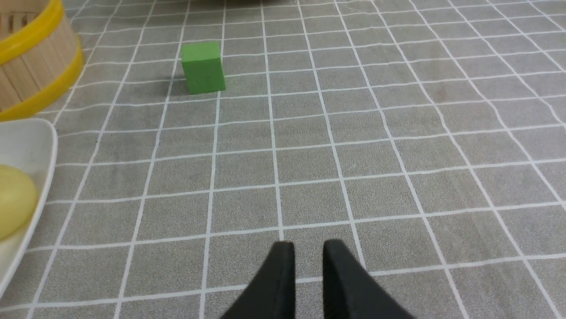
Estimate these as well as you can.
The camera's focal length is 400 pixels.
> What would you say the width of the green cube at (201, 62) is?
3.5 centimetres
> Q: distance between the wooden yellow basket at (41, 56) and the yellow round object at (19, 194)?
16.6 centimetres
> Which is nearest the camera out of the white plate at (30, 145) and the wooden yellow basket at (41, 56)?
the white plate
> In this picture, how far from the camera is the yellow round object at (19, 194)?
25.4 centimetres
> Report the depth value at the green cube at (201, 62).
36.8 centimetres
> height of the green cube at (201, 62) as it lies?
3.5 centimetres
